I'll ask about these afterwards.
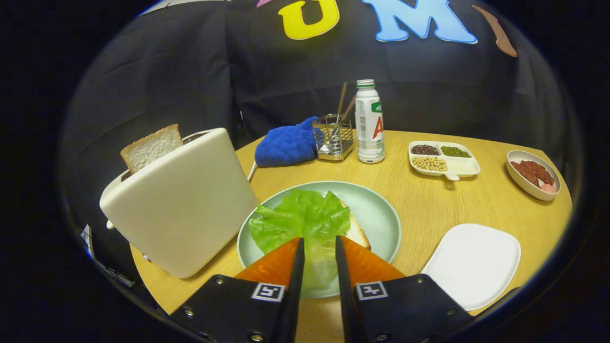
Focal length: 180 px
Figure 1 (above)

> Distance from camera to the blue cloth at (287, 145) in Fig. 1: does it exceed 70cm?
no
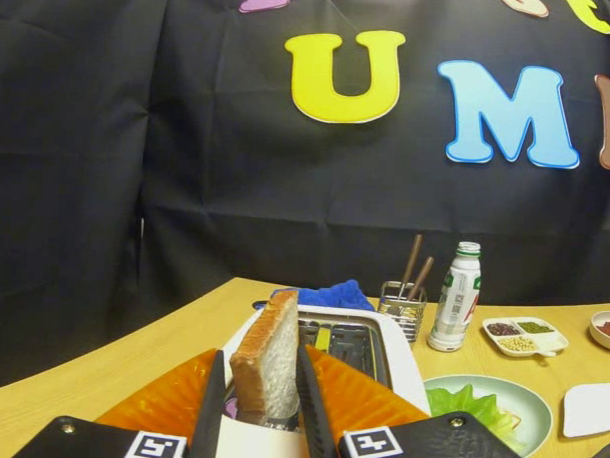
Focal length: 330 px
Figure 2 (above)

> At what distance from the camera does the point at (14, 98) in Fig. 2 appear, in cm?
46
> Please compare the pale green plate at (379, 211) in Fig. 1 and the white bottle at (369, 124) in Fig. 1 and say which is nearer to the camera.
pale green plate
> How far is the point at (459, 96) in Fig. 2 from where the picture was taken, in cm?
69
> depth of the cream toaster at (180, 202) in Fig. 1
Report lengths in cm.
17
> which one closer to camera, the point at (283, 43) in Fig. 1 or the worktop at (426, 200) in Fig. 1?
worktop at (426, 200) in Fig. 1
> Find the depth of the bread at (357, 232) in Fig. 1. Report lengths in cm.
19
